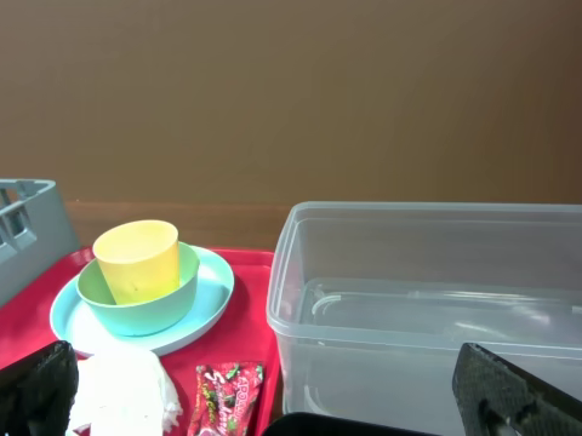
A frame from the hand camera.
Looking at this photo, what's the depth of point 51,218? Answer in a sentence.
I'd say 18.1 inches.

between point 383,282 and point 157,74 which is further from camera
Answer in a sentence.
Point 157,74, it's more distant.

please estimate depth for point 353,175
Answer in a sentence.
Point 353,175 sits about 23.8 inches away.

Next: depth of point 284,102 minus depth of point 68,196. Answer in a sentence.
My estimate is -4.7 inches.

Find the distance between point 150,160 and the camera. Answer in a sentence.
The depth is 25.1 inches.

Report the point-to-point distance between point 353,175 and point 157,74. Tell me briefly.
About 13.1 inches apart.

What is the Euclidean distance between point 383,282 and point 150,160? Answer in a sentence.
I'd say 16.9 inches.

